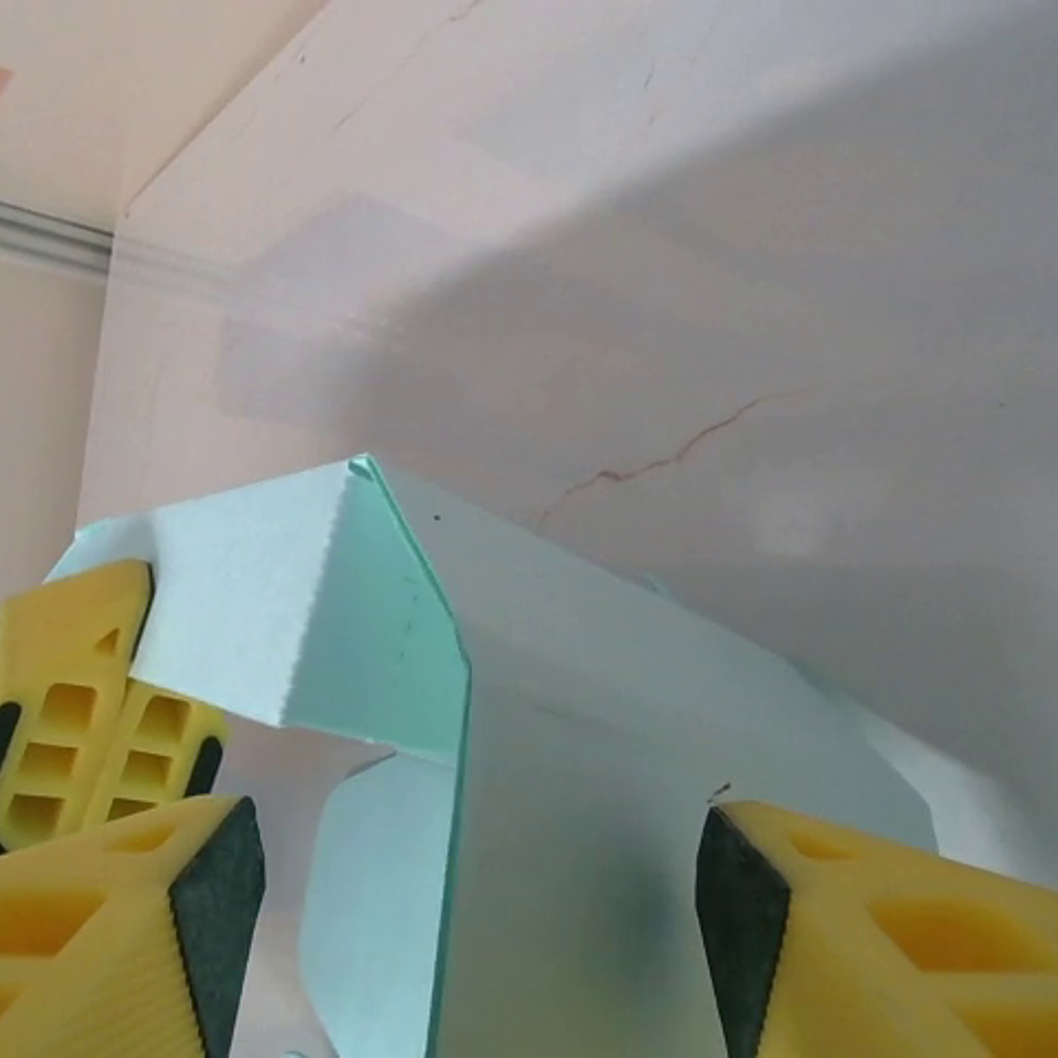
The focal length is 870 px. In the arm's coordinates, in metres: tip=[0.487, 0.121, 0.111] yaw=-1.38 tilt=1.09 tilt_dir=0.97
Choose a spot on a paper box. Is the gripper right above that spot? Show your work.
Paper box: pixel (605, 686)
Where the gripper would land: (534, 833)
Gap right in the image ≈ 0.000 m
Gap up in the image ≈ 0.016 m
Image right, in the arm's axes = (cos(yaw), sin(yaw)) = (cos(-1.38), sin(-1.38)) = (0.190, -0.982)
Image up, in the arm's axes = (-sin(yaw), cos(yaw)) = (0.982, 0.190)
Move = gap right × image right + gap up × image up = 0.000 × (0.190, -0.982) + 0.016 × (0.982, 0.190) = (0.016, 0.003) m
Target = tip + move = (0.487, 0.121) + (0.016, 0.003) = (0.503, 0.124) m
Length of the move = √(0.016² + 0.003²) = 0.016 m
Lined up (within 0.02 m)? 0.016 < 0.02, so yes
